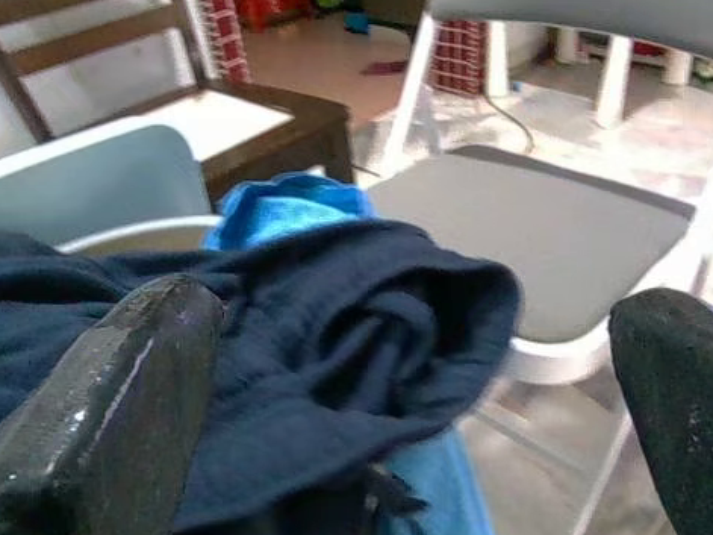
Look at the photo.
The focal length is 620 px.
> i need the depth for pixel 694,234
I'd say 63.3 centimeters.
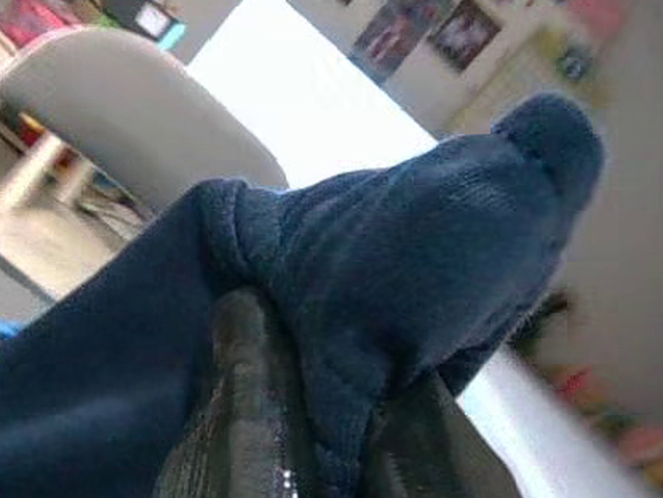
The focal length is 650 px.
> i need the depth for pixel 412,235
I'd say 6.6 centimeters.
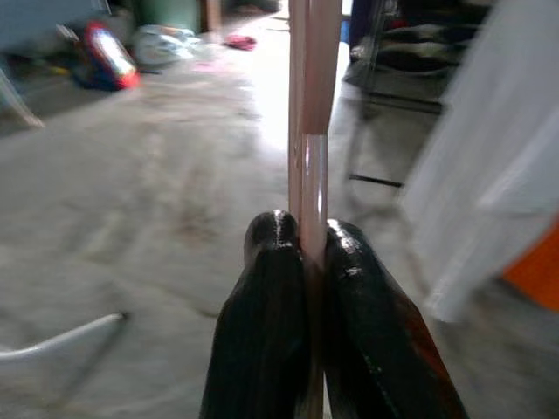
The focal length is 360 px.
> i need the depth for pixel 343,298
I'd say 6.5 centimeters.
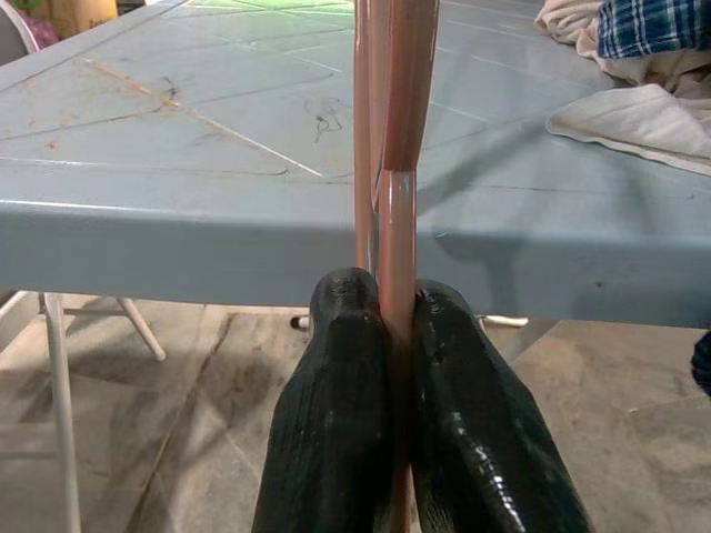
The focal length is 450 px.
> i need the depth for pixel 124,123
I'd say 22.2 centimeters.
